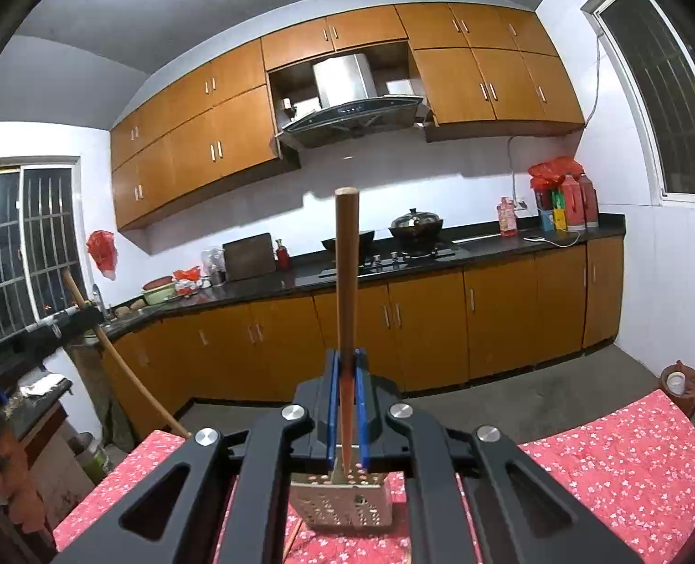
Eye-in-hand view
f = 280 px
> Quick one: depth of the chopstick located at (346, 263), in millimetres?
91 mm.
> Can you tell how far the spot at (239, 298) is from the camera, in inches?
59.6 in.
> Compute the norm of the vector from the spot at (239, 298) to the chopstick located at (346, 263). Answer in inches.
61.2 in.
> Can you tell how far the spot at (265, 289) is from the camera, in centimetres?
153.9 cm.
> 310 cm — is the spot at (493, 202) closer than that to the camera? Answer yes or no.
Yes.
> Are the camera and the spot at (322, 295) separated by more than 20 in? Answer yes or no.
Yes.
